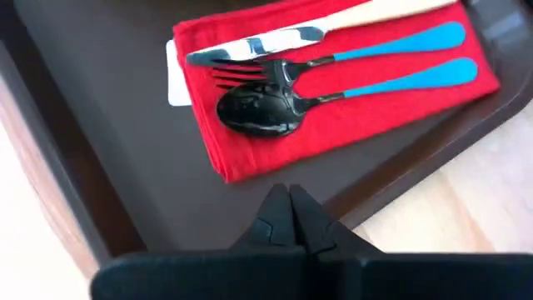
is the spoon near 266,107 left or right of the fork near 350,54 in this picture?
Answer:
Left.
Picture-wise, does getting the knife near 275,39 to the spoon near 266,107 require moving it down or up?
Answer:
Down.
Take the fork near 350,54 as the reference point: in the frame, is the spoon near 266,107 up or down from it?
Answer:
Down.
